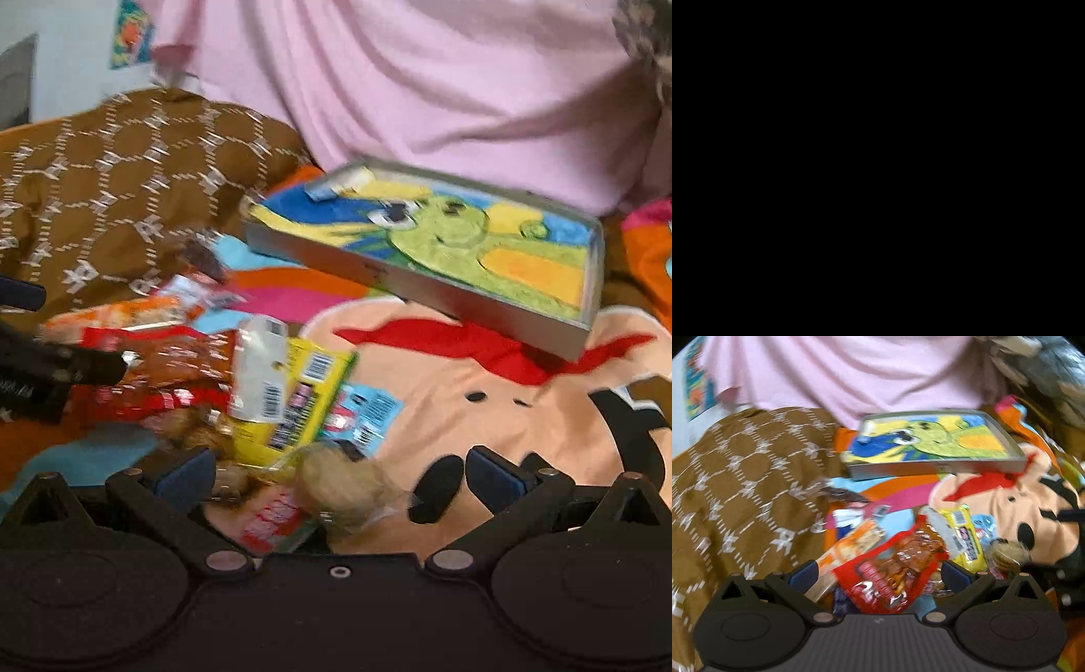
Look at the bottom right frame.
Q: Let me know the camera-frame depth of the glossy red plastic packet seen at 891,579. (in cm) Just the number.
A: 19.4
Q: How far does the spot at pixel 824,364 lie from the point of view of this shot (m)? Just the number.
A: 0.395
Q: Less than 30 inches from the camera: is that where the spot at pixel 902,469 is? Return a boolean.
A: True
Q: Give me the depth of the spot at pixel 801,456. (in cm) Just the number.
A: 32.2
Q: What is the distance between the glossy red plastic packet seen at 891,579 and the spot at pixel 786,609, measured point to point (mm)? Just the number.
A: 146
